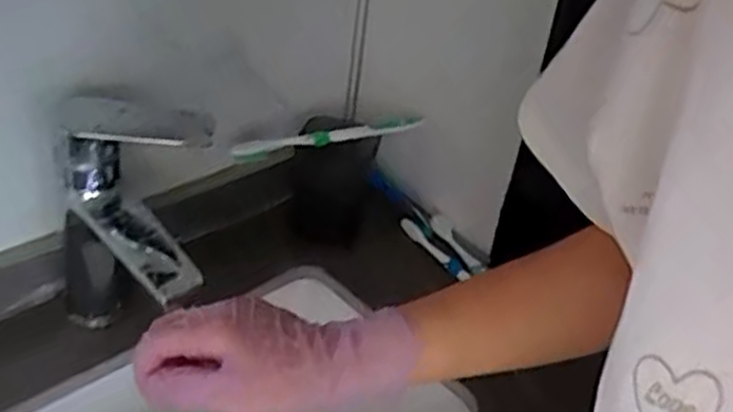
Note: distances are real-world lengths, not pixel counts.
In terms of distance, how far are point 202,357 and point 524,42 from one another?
510mm

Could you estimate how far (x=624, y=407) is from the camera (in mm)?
255

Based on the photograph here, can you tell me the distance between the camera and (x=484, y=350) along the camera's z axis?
17.67 inches

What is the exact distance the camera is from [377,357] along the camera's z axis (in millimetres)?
444

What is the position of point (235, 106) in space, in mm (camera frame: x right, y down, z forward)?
(-115, -87, 698)

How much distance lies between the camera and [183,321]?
1.434 ft

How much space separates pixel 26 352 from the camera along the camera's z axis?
621 millimetres

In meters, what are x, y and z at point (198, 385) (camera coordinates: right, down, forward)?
(-0.091, 0.096, 0.428)

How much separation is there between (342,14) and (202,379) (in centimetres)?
42.3

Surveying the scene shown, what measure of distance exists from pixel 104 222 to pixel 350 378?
8.46 inches

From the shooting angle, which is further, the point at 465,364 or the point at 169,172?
the point at 169,172

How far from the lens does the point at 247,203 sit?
727mm

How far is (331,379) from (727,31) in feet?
0.923

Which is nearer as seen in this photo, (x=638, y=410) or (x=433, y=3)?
(x=638, y=410)

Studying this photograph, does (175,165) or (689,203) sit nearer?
(689,203)

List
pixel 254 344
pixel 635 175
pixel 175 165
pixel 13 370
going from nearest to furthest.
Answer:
pixel 635 175
pixel 254 344
pixel 13 370
pixel 175 165

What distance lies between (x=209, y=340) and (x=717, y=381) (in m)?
0.278

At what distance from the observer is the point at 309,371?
43.3cm

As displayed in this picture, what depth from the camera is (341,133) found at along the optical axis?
685 millimetres

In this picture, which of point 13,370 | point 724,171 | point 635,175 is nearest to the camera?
point 724,171

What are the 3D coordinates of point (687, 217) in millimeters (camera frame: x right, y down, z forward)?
(94, 3, 234)

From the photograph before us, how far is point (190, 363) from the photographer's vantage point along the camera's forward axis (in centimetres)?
43.6

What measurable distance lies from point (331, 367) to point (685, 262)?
0.796 ft
